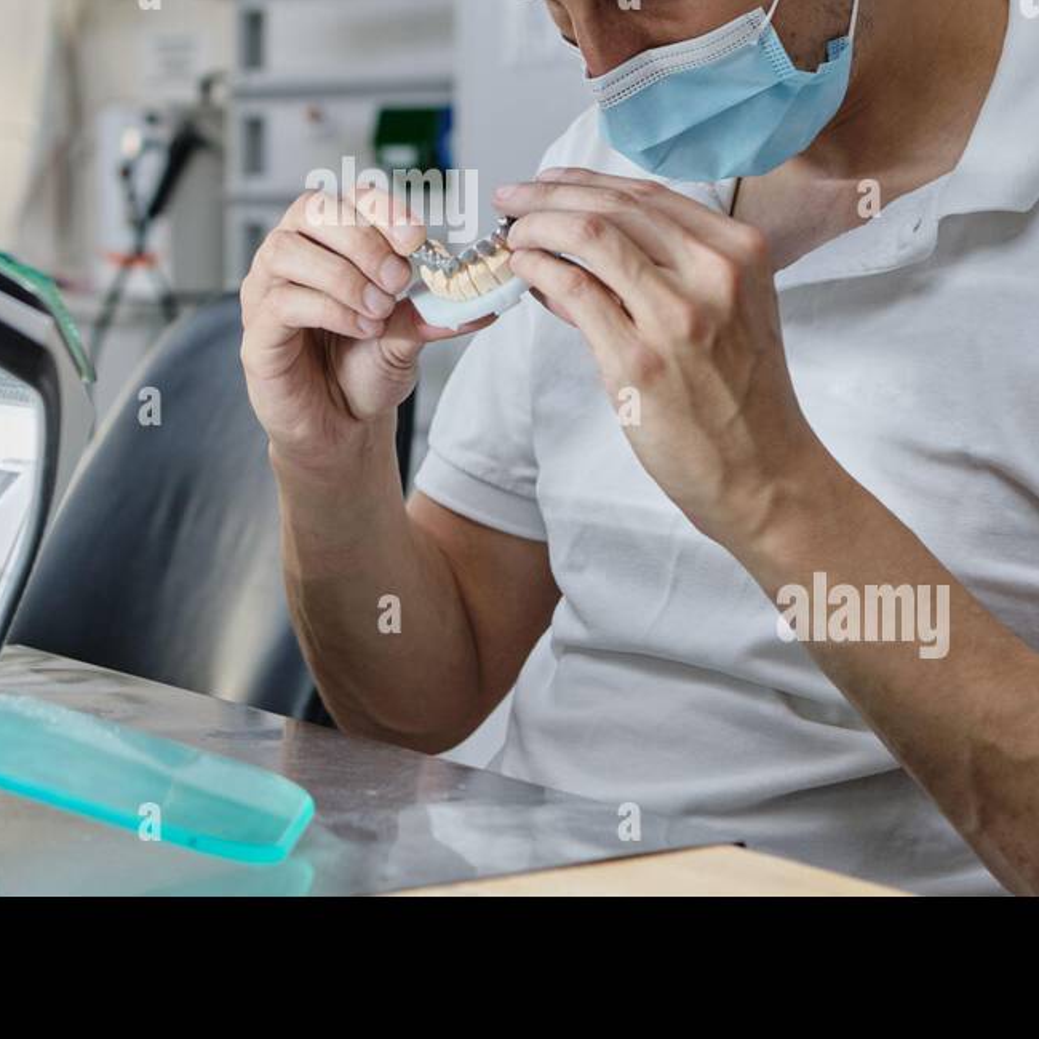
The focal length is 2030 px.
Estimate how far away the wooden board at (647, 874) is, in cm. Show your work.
Opposite edges: (395, 894), (902, 894)
Physical size ≈ 22.3 cm
Size in the image = 902 − 395 = 507 px
Depth = focal length × physical size ÷ size in the image = 2030 × 22.3 ÷ 507 = 89.3 cm
